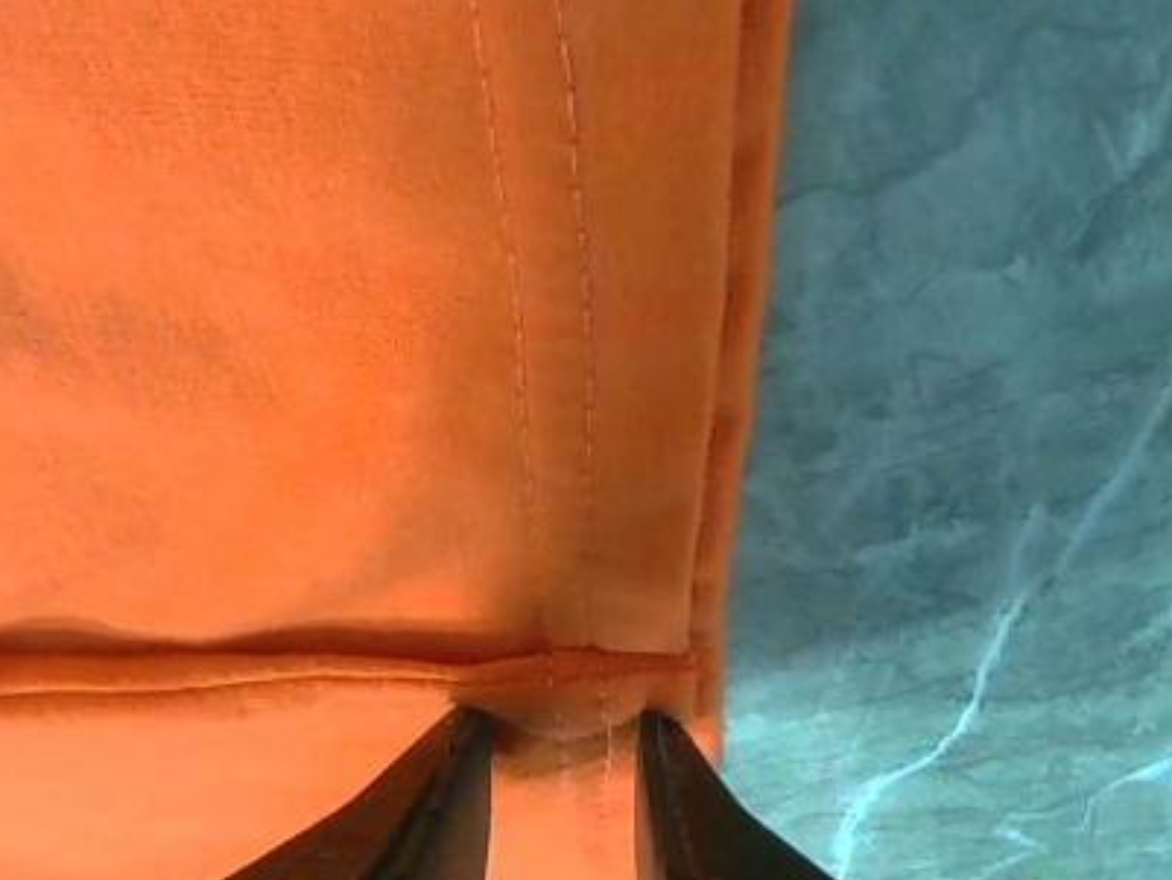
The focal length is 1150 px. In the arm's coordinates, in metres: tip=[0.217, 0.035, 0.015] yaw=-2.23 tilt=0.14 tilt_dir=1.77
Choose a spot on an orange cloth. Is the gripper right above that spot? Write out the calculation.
Orange cloth: pixel (203, 317)
Where the gripper would land: (557, 732)
Error right in the picture: about -0.027 m
Error up in the picture: about 0.066 m
Picture right, in the arm's axes = (cos(yaw), sin(yaw)) = (cos(-2.23), sin(-2.23)) = (-0.612, -0.790)
Picture up, in the arm's axes = (-sin(yaw), cos(yaw)) = (0.790, -0.612)
Move = error right * picture right + error up * picture up = -0.027 * (-0.612, -0.790) + 0.066 * (0.790, -0.612) = (0.069, -0.019) m
Target = tip + move = (0.217, 0.035) + (0.069, -0.019) = (0.286, 0.016) m
Distance to move = sqrt(0.069^2 + (-0.019)^2) = 0.072 m
Lined up (within 0.02 m)? 0.072 >= 0.02, so no
